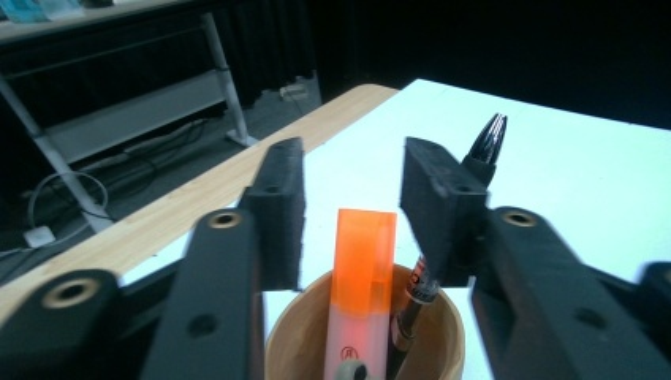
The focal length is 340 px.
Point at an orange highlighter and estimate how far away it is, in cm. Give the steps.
Location: (356, 334)
Endpoints: (331, 293), (390, 298)
Apparent size = √((390 − 331)² + (298 − 293)²) = 59 px
Actual size ≈ 2.3 cm
Distance from the camera = focal length × actual size ÷ apparent size = 340 × 2.3 ÷ 59 = 13.3 cm
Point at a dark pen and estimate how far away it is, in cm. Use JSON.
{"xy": [423, 287], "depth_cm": 12.9}
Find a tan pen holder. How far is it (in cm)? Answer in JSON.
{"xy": [296, 341], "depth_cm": 14.0}
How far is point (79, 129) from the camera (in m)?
1.281
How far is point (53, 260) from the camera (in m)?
0.304
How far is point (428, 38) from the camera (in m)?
0.901
